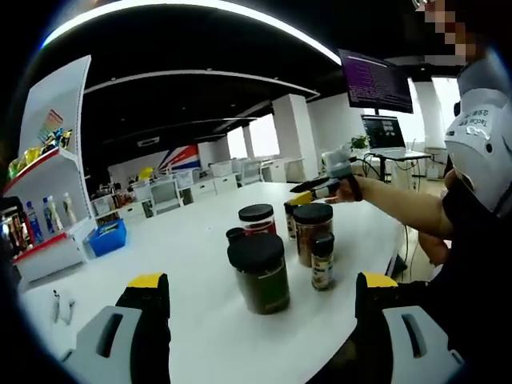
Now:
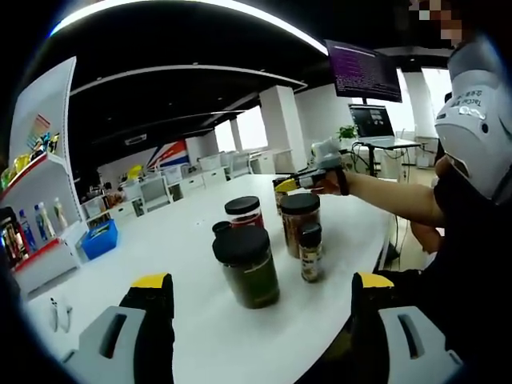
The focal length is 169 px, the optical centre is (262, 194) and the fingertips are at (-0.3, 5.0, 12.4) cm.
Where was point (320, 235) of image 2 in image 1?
[332, 245]
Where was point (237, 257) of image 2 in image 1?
[251, 263]
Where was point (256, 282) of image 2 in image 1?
[268, 288]
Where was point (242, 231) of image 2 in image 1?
[255, 238]
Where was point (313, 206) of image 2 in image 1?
[326, 216]
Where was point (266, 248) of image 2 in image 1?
[281, 256]
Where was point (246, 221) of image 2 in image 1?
[259, 228]
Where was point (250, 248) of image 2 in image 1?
[264, 255]
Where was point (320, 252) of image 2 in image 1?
[332, 261]
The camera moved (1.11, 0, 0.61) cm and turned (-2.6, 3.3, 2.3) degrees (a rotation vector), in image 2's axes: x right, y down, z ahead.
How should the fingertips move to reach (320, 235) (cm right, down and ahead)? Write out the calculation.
In image 1: (332, 245)
Lens distortion: small
Corrected for the turn = (332, 245) rotated by (2.6, -3.3, -2.3) degrees = (322, 233)
Shift in x = 322 - 320 = 2 px, too small to triangulate
Depth by eye ≈ 24.7 cm
Right of the camera ≈ 9.0 cm
Down from the camera ≈ 6.3 cm
From the fingertips = (right, down, depth) - fingertips = (9.0, 6.3, 24.7) - (-0.3, 5.0, 12.4) = (9.3, 1.3, 12.3) cm
If I closed now, would that point be between the fingertips? no
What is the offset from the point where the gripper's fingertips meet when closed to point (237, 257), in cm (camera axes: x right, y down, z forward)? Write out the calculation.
In image 1: (251, 263)
Lens distortion: small
Corrected for the turn = (251, 263) rotated by (2.6, -3.3, -2.3) degrees = (244, 255)
Shift in x = 244 - 237 = 7 px, too small to triangulate
Depth by eye ≈ 20.3 cm
Right of the camera ≈ -3.2 cm
Down from the camera ≈ 7.9 cm
From the fingertips = (right, down, depth) - fingertips = (-3.2, 7.9, 20.3) - (-0.3, 5.0, 12.4) = (-2.9, 2.9, 7.9) cm
If I closed now, would that point be between the fingertips? no
